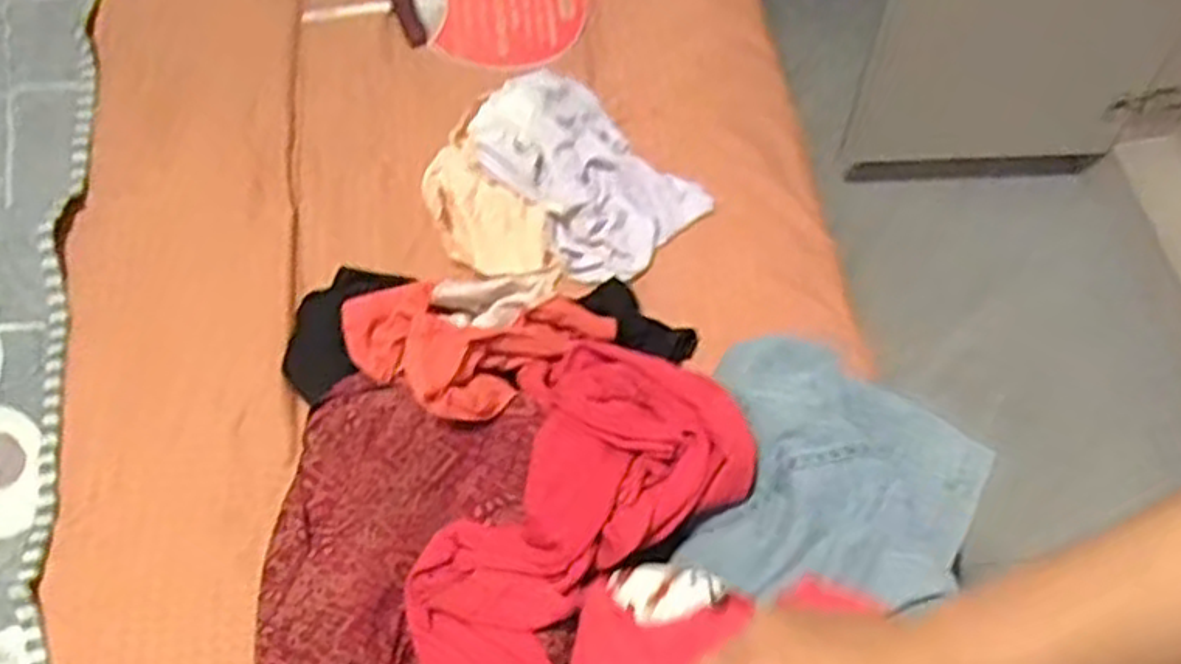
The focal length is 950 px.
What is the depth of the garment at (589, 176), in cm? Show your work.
Edges: (489, 94), (648, 268)
Actual span ≈ 22.9 cm
Span in pixels = sqrt((648 - 489)^2 + (268 - 94)^2) = 236 px
Depth = focal length * actual span / span in pixels = 950 * 22.9 / 236 = 92.2 cm
